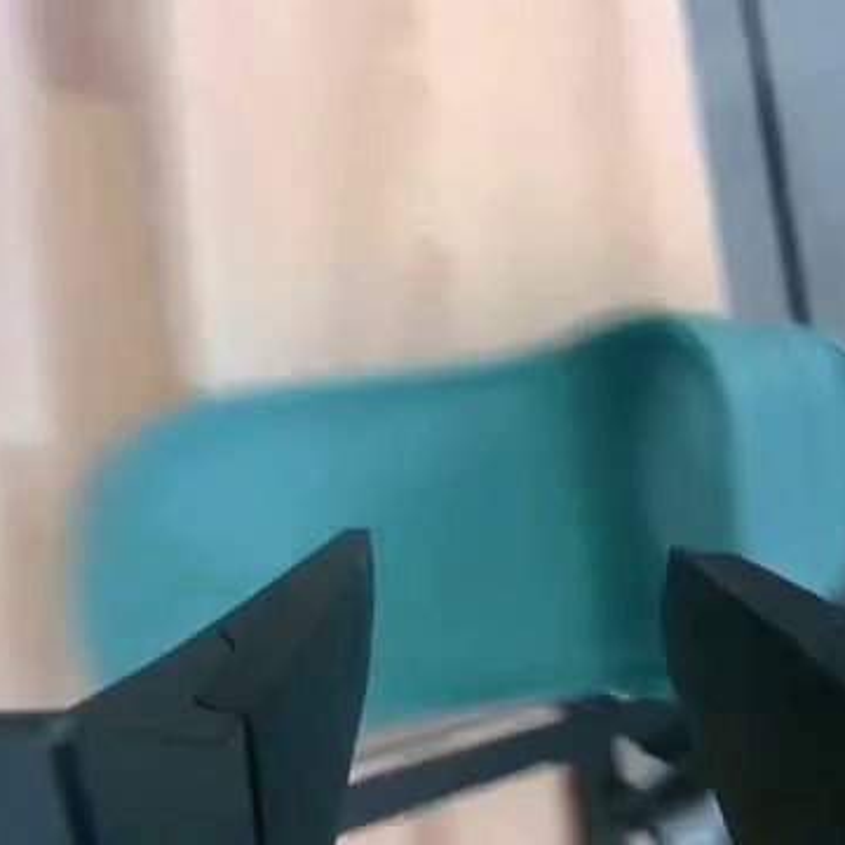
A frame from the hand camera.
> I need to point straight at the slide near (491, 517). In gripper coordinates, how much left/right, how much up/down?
right by 0.002m, down by 0.037m
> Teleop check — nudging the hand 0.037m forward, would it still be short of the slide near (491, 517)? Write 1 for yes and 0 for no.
1
